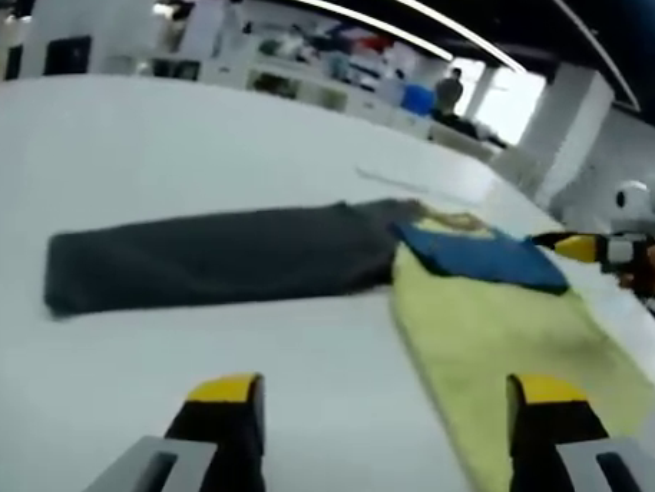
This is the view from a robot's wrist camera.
Given the grey sleeve at (215,250) and point (453,491), return the one closer to the camera.
Answer:
Point (453,491) sits closer.
checking depth order, point (582,254) or point (214,442) nearer the camera?
Answer:
That's point (214,442).
Point (128,281) is how far from the camera in centimetres?
Answer:
It's 18.2 centimeters away.
How far apart are point (447,33) and the grey sleeve at (215,250) in real space, point to point in centimetres?
Answer:
651.5 centimeters or so.
distance from camera to point (447,33) in centimetres?
Answer:
462.1 centimeters from the camera.
Now determine: point (222,65) or point (145,228), which is farther from the camera?
Answer:
Point (222,65) is farther.
How far is point (582,254) located from point (453,491) in centimetres?
Answer:
About 27.1 centimeters.
